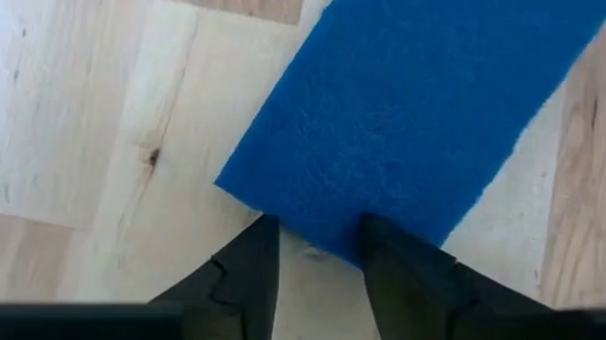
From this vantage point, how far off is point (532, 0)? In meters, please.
In this image, the depth of point (532, 0) is roughly 0.104 m.

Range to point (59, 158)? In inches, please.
In camera coordinates, point (59, 158) has a depth of 4.2 in.

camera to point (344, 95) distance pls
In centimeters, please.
Looking through the camera, point (344, 95) is about 10.3 cm away.

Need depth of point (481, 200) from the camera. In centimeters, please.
In this image, the depth of point (481, 200) is roughly 11.5 cm.

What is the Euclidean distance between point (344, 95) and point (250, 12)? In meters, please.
Measured point to point, point (344, 95) and point (250, 12) are 0.040 m apart.

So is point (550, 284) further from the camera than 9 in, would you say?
No

